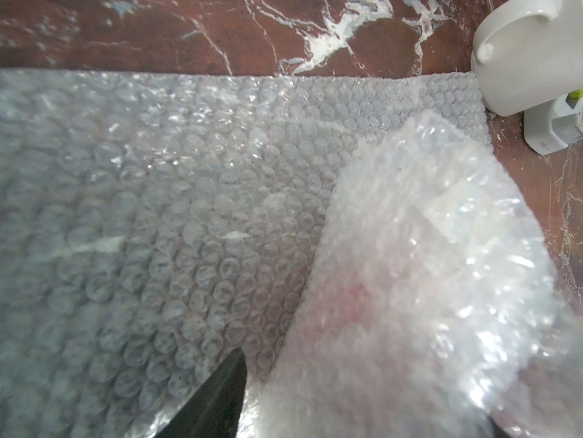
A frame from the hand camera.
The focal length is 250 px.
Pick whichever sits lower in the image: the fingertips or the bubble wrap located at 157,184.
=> The fingertips
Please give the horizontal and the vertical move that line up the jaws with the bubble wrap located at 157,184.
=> Left by 7.6 cm, up by 5.1 cm
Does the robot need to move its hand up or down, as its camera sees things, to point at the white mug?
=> Up
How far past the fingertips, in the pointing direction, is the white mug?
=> 16.2 cm
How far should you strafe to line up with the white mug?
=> Right by 16.9 cm
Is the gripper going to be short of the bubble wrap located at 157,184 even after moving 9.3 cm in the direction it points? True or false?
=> False
